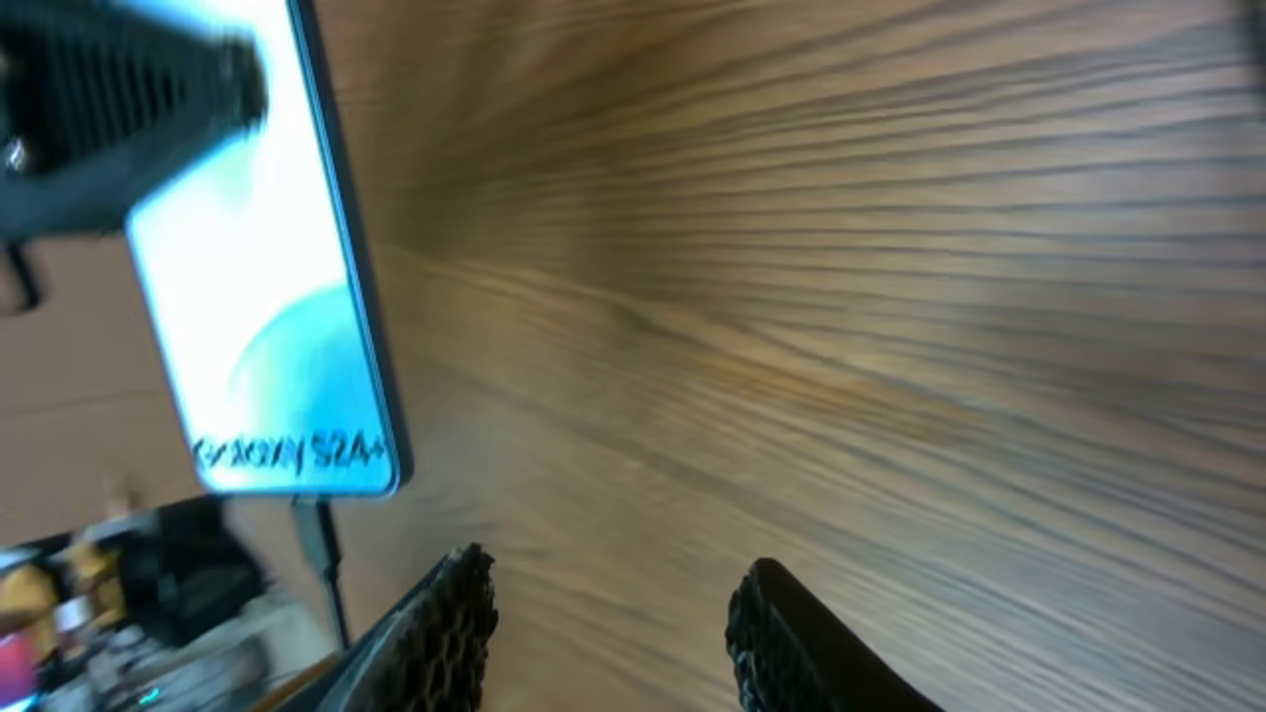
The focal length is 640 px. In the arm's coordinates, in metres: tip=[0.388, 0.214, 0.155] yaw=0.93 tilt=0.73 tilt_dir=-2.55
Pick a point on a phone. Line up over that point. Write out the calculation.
Phone: pixel (244, 234)
Where the gripper would land: (942, 382)
Gap right in the picture ≈ -0.119 m
Gap up in the picture ≈ 0.050 m
Picture right, in the arm's axes = (cos(yaw), sin(yaw)) = (cos(0.93), sin(0.93)) = (0.598, 0.802)
Picture up, in the arm's axes = (-sin(yaw), cos(yaw)) = (-0.802, 0.598)
Move = gap right * picture right + gap up * picture up = -0.119 * (0.598, 0.802) + 0.050 * (-0.802, 0.598) = (-0.111, -0.066) m
Goal = tip + move = (0.388, 0.214) + (-0.111, -0.066) = (0.277, 0.148) m
Distance to move = sqrt((-0.111)^2 + (-0.066)^2) = 0.129 m
Lined up already (within 0.02 m)? 0.129 >= 0.02, so no
